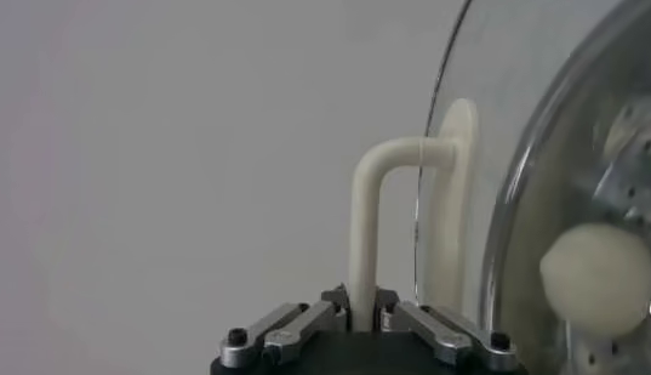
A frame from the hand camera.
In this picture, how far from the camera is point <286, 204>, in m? 0.538
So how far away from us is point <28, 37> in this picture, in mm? 534
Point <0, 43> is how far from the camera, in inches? 21.3
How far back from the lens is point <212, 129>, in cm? 53.0
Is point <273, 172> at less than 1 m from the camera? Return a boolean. true
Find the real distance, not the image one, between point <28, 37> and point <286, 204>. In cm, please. 39.8
